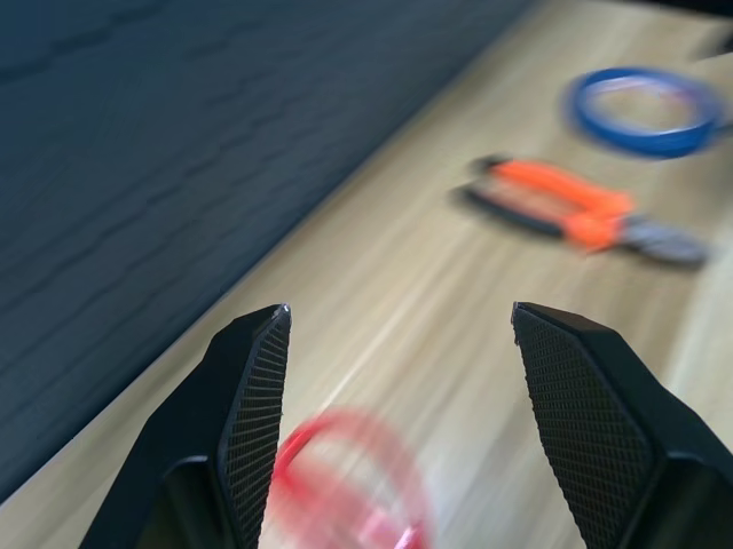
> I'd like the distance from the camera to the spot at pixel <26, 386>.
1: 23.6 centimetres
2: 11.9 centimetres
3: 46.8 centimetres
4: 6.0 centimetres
1
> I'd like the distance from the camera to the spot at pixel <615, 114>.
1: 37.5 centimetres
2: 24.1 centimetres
1
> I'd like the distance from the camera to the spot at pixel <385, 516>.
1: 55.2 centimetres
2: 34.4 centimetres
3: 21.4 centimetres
3
